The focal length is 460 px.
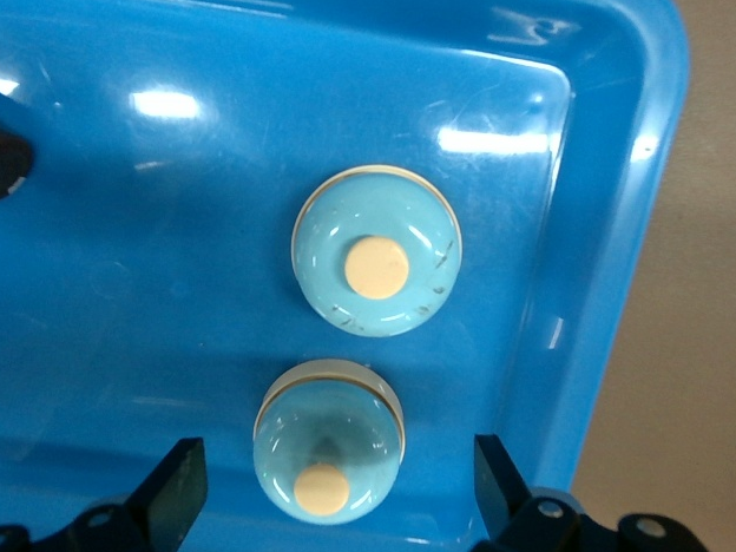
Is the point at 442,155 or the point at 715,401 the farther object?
the point at 715,401

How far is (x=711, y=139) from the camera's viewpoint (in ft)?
0.580

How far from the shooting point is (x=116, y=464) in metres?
0.211

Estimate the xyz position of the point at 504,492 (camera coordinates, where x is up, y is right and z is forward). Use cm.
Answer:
(-5.5, 3.4, 11.4)

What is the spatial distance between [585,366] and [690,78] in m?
0.116

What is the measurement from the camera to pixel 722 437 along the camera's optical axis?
20.7 cm

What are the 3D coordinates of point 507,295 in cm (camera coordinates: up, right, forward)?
(-0.8, 5.8, 18.8)

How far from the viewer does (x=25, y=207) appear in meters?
0.183

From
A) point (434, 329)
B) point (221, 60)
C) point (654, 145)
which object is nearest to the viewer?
point (654, 145)

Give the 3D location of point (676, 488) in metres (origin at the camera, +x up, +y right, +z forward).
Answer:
(-0.101, 0.146, 0.213)

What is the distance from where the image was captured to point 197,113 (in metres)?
0.174

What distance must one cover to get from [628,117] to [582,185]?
0.088 ft

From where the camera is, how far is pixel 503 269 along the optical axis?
0.610 feet

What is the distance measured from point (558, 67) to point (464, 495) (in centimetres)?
18.7

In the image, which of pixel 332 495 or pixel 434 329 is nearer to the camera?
pixel 332 495

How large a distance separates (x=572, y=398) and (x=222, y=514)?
166mm

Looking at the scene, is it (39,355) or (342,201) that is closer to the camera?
(342,201)

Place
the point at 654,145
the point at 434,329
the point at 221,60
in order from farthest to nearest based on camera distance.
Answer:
the point at 434,329 → the point at 221,60 → the point at 654,145

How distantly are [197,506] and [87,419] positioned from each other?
9.8cm

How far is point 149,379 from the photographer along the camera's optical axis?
0.200m

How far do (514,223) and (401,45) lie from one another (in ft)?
0.263

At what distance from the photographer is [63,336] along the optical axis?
7.71 inches

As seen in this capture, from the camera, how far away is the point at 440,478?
8.26 inches
